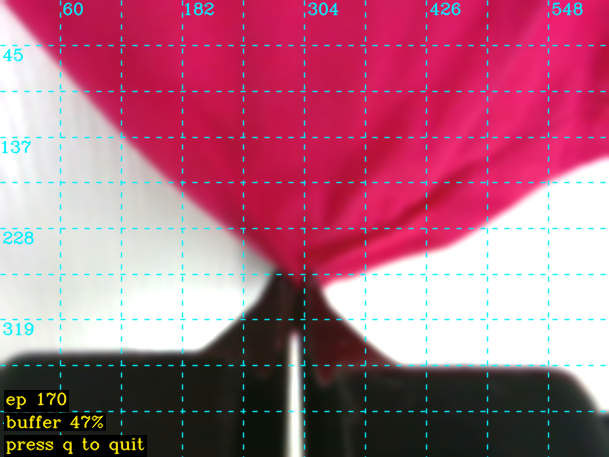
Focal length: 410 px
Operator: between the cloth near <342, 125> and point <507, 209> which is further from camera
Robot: point <507, 209>
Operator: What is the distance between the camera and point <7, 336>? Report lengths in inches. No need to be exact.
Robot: 5in
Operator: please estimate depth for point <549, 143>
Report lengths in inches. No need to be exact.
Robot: 6in
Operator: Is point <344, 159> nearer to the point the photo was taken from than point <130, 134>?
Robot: no
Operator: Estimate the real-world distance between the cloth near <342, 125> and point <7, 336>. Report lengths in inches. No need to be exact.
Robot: 5in
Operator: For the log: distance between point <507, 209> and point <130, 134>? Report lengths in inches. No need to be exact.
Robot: 5in
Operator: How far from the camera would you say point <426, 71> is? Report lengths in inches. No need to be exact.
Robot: 5in
